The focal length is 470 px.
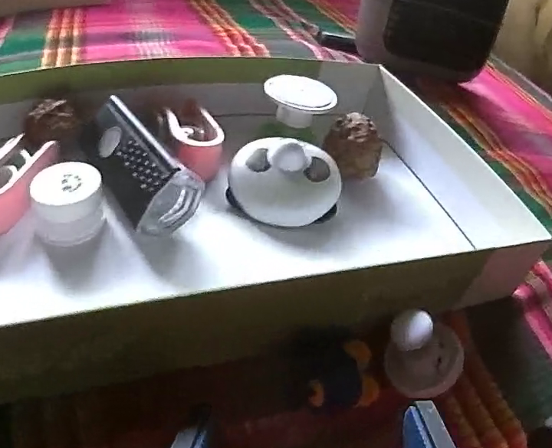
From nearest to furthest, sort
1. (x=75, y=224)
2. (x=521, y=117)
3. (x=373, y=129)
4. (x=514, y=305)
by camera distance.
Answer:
(x=75, y=224) → (x=514, y=305) → (x=373, y=129) → (x=521, y=117)

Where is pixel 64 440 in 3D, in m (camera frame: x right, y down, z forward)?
(-0.060, 0.057, 0.111)

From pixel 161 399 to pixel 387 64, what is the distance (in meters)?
0.308

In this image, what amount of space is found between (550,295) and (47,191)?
217 mm

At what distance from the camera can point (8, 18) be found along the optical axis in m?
0.345

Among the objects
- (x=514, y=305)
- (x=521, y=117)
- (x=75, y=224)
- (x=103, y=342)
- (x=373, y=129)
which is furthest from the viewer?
(x=521, y=117)

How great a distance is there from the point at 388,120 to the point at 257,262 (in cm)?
13.0

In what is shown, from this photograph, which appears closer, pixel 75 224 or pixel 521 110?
pixel 75 224

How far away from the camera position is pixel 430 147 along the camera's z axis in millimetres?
228

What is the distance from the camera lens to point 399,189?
0.227 metres

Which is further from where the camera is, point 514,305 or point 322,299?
point 514,305

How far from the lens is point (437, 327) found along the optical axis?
14.2 centimetres

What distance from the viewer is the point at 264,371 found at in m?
0.140

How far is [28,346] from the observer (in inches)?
4.00

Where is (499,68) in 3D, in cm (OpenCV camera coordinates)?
(24.8, -18.6, 47.7)

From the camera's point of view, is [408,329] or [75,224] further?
[75,224]

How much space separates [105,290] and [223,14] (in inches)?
13.04

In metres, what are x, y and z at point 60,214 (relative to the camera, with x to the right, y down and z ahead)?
(-0.076, -0.005, 0.154)

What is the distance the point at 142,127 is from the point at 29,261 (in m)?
0.066

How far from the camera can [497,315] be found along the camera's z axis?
176mm

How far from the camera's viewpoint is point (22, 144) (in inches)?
7.12

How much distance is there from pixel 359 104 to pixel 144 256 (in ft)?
0.543

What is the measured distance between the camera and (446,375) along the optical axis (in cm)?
13.1
